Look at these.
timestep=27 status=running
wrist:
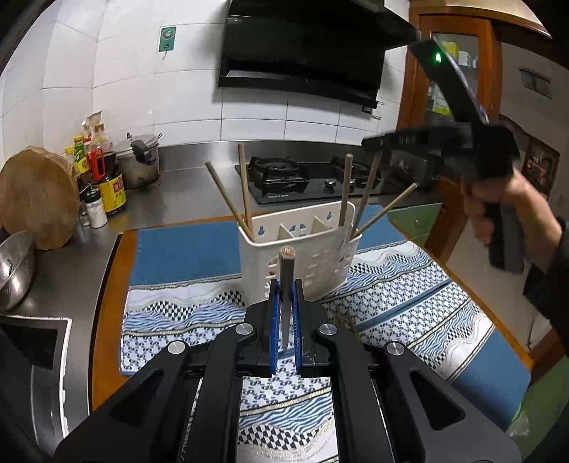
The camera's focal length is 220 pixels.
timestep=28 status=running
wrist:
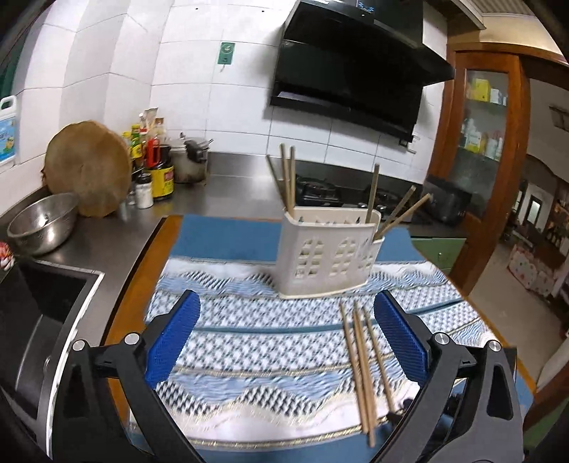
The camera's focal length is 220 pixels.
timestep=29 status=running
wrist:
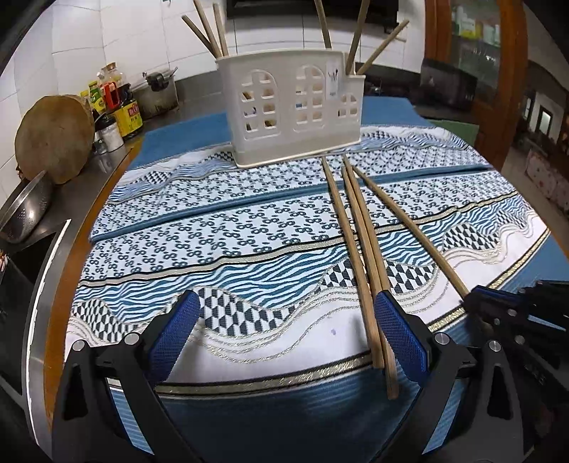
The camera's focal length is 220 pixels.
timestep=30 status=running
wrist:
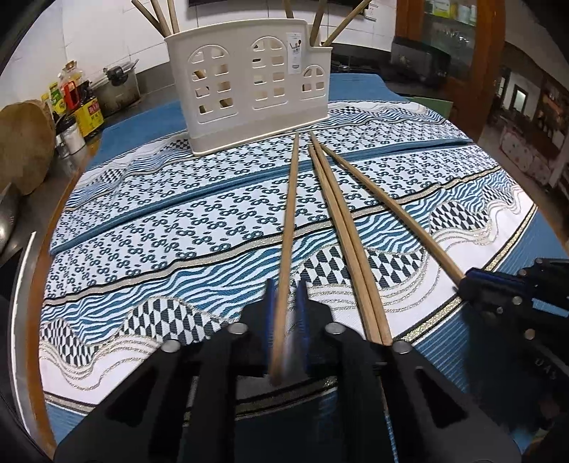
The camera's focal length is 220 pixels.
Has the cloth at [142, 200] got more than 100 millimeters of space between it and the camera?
Yes.
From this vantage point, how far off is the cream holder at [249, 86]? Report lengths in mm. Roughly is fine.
191 millimeters.
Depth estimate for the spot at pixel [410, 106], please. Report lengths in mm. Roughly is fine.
354 millimeters.
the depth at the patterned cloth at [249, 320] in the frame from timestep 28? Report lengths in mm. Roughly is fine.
304 millimeters.
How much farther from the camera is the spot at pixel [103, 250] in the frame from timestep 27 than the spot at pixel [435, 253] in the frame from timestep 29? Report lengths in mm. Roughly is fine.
248 millimeters.
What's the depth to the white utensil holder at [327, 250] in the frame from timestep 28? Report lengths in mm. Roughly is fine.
334 millimeters.
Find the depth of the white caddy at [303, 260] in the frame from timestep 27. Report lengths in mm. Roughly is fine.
283 millimeters.
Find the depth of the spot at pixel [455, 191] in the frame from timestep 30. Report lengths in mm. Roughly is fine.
187 millimeters.
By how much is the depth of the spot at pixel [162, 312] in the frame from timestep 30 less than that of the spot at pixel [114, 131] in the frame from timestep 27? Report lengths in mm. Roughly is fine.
579 millimeters.
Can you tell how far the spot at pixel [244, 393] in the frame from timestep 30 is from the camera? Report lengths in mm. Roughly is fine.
90 millimeters.
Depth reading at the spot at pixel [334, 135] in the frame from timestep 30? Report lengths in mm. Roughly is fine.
247 millimeters.
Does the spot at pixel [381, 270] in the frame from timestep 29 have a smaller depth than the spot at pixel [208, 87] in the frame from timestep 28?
Yes.
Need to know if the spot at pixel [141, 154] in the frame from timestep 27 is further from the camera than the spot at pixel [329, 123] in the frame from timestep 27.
No.
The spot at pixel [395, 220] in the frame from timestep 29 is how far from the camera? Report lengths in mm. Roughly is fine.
196 millimeters.
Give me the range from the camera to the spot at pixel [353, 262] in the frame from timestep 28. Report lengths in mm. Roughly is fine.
369 millimeters.
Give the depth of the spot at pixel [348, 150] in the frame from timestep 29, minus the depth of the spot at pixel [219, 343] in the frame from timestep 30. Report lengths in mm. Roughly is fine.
221 millimeters.
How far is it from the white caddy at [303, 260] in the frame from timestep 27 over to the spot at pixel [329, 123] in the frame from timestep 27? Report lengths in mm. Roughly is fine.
1077 millimeters.
